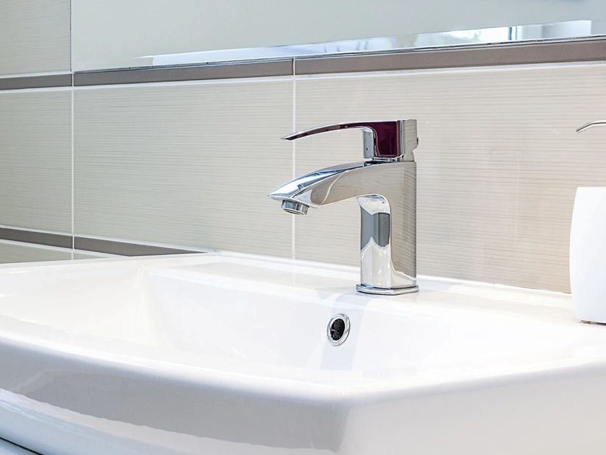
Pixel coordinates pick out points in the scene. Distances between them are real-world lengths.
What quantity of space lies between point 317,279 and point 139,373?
498mm

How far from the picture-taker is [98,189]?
1540mm

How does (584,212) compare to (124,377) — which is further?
(584,212)

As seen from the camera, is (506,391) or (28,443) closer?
(506,391)

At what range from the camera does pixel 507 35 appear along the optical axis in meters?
1.01

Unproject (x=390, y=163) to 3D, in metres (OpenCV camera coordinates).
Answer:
(0.07, -0.05, 1.01)

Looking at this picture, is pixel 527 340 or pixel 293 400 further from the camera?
pixel 527 340

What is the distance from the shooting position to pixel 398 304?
94cm

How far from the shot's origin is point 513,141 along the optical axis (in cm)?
100

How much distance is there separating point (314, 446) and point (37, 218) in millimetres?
1151

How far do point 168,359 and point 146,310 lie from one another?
0.55 meters

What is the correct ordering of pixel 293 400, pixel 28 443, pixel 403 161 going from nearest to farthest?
pixel 293 400
pixel 28 443
pixel 403 161

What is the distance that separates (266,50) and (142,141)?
9.9 inches

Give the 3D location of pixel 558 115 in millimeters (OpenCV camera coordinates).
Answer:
(198, -86, 960)

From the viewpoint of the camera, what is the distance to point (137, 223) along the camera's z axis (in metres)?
1.48

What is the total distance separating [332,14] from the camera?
1.22 metres

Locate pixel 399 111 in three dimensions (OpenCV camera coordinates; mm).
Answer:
(87, -105, 1115)

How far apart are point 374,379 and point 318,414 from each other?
35mm

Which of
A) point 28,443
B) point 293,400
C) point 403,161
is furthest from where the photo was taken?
point 403,161

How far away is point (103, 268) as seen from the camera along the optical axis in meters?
1.20

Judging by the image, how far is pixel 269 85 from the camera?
1.27 m

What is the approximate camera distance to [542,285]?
3.23 feet

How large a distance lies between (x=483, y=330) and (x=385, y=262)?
0.55 feet
